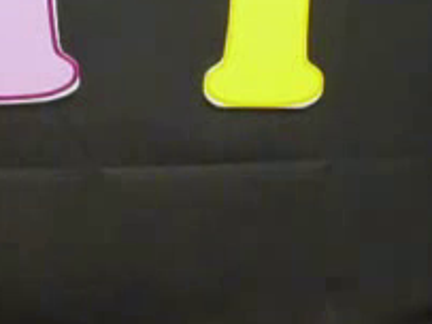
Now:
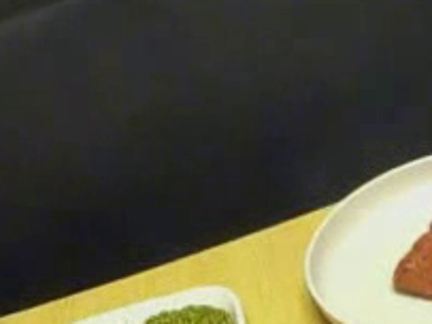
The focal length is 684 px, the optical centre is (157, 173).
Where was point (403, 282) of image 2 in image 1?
out of view
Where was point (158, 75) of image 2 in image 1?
[104, 239]
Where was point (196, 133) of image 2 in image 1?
[113, 285]
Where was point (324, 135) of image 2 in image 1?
[198, 308]
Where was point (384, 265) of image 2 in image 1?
out of view
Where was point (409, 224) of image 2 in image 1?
out of view
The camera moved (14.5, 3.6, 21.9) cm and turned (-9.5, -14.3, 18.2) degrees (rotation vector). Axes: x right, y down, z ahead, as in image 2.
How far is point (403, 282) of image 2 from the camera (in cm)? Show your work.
In image 1: out of view, so can't triangulate
Depth ≈ 35.9 cm
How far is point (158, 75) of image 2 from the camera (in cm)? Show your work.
In image 1: (104, 239)
Lens distortion: too large to triangulate
Depth ≈ 58.5 cm
